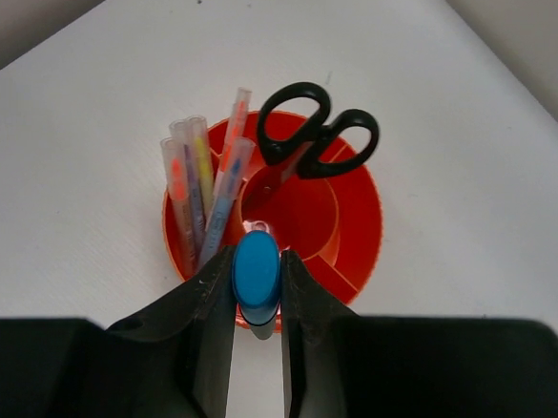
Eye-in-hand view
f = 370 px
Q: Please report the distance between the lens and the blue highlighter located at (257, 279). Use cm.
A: 11.5 centimetres
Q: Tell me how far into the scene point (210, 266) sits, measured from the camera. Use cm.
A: 11.9 centimetres
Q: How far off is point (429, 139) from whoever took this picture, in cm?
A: 40.3 centimetres
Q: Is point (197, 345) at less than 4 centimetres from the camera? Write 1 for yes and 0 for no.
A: 0
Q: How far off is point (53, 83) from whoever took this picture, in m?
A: 0.317 metres
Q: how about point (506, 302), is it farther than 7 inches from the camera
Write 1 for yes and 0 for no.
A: 1
